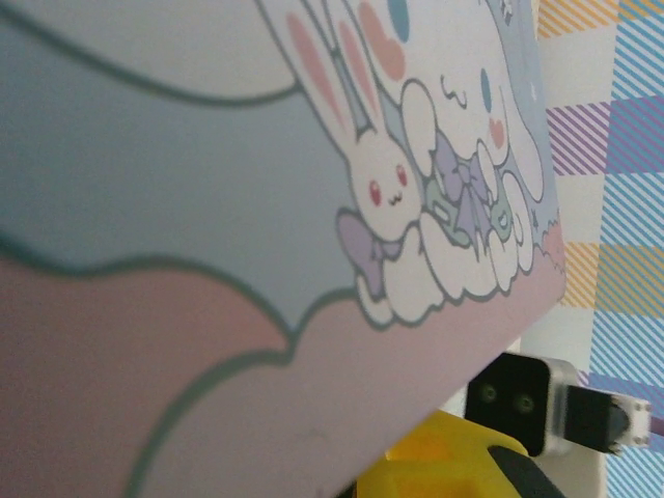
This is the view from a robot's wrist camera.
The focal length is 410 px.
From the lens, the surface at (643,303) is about 0.500 metres away.
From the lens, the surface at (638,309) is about 0.504 metres away.
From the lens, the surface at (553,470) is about 0.169 metres away.
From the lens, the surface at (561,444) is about 0.169 metres away.
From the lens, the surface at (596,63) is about 0.496 metres away.
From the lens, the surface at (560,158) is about 0.531 metres away.
